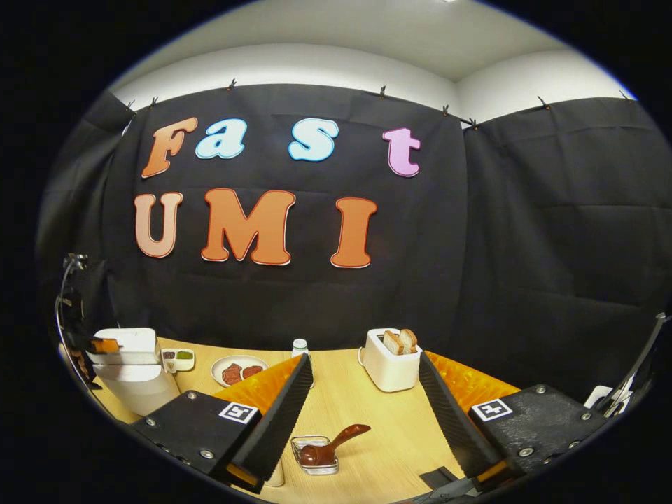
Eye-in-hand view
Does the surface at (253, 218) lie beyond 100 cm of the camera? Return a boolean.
False
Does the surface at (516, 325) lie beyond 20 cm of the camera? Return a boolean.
True
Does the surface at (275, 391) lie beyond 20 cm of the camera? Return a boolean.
False
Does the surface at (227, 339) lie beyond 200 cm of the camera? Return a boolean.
False
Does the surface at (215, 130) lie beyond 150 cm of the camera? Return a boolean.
False
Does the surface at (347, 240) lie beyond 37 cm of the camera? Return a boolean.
True
